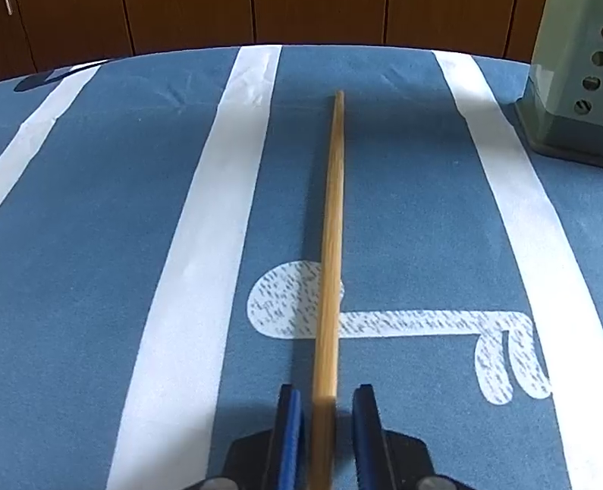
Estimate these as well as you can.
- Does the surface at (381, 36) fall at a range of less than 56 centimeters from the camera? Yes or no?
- No
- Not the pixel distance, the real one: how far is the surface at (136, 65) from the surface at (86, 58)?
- 123.0 centimeters
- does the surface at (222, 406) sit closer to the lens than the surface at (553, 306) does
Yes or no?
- Yes
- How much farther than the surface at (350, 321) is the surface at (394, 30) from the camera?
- 107.0 centimeters
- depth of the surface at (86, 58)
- 127.4 centimeters
